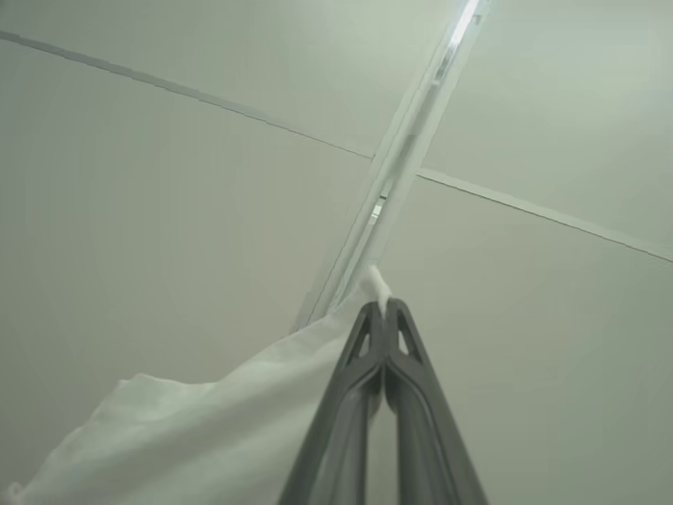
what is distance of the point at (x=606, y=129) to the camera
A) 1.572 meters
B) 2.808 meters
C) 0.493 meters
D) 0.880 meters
C

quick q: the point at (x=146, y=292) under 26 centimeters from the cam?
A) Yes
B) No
B

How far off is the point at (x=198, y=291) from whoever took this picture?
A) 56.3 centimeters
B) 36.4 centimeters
A

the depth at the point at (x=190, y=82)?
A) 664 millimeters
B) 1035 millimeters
A

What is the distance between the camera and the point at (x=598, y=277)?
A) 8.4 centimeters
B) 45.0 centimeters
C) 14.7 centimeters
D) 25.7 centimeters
B

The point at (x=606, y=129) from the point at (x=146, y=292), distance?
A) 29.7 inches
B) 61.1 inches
A

